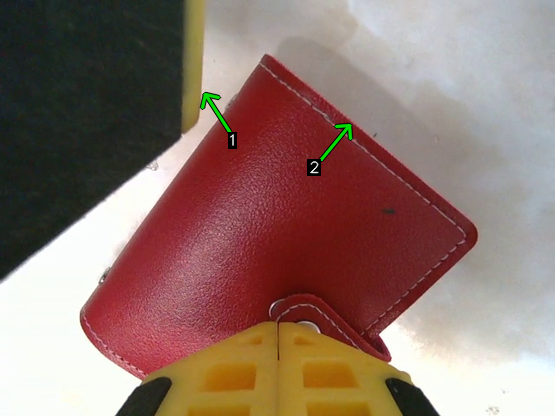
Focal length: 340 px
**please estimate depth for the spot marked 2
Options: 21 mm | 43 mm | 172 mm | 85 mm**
85 mm

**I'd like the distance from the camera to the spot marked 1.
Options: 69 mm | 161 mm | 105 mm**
105 mm

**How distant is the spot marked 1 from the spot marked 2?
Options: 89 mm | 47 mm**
47 mm

